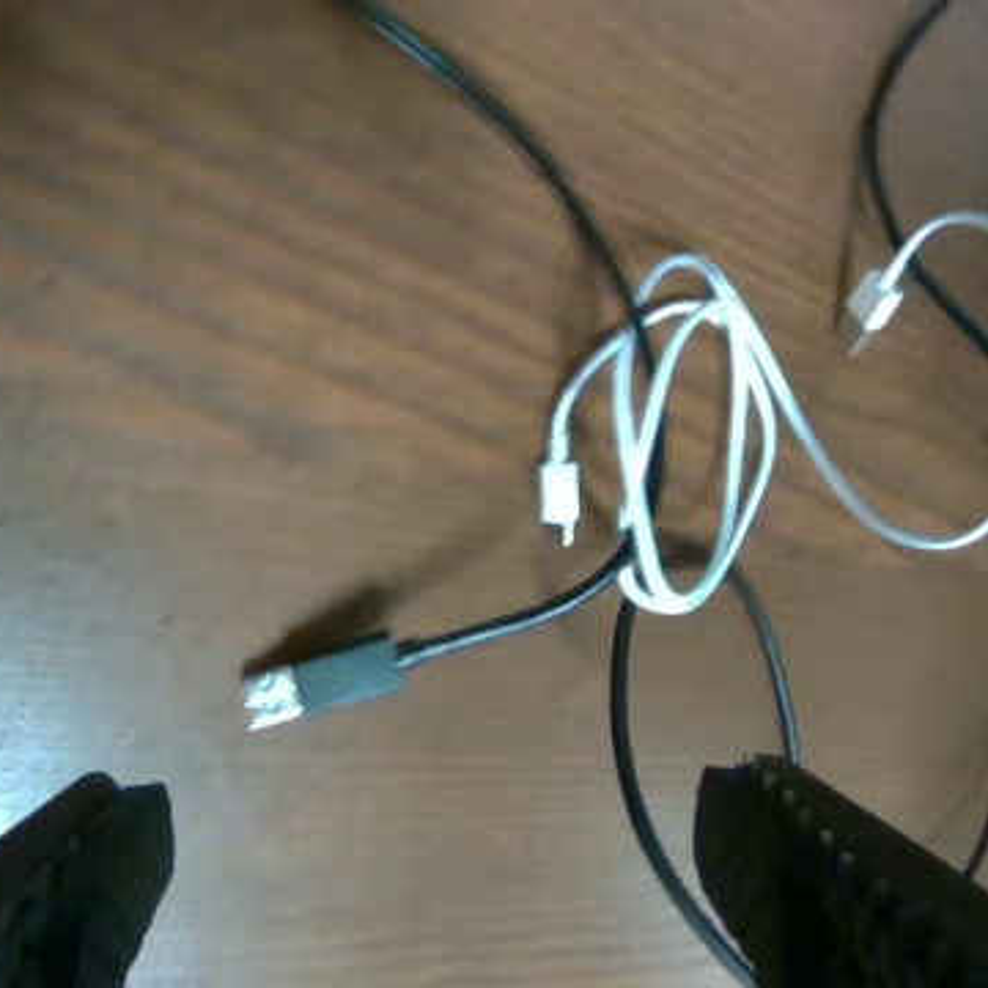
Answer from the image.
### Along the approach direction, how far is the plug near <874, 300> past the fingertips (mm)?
Close to 231mm.

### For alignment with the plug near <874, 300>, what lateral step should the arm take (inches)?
Estimate: 6.0in right.

